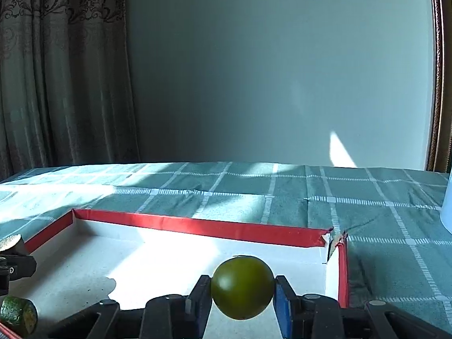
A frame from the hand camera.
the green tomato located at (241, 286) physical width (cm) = 2.9
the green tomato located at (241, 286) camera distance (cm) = 12.5
